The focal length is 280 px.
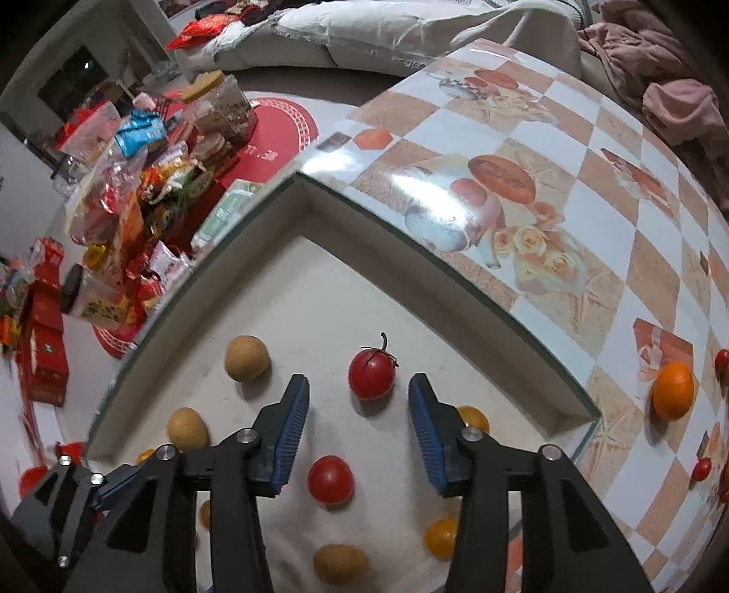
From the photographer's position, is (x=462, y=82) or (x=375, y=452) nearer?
(x=375, y=452)

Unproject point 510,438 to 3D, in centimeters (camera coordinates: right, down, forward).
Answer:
(7.8, 6.5, 11.8)

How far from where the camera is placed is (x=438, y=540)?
9.5 cm

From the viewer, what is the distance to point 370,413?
0.440 ft

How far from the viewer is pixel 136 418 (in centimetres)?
15.7

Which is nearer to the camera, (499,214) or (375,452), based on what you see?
(375,452)

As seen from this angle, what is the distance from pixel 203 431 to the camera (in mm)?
135

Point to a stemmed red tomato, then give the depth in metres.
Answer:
(372, 377), 0.123 metres

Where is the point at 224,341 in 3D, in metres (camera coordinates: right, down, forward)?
(-0.083, 0.019, 0.161)

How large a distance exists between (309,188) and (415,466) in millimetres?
165

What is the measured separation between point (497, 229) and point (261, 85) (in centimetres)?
186.1

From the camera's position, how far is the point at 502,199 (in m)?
0.16

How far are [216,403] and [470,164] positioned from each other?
234 millimetres

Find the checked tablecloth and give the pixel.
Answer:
(570,136)

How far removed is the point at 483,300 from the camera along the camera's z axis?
4.47 inches

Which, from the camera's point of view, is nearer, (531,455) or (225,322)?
(531,455)

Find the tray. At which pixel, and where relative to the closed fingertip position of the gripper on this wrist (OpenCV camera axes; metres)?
(319, 192), offset (-0.023, -0.105, 0.020)

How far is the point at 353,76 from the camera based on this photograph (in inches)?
42.37

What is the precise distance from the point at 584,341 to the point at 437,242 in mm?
109

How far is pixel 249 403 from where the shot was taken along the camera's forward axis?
0.15 m
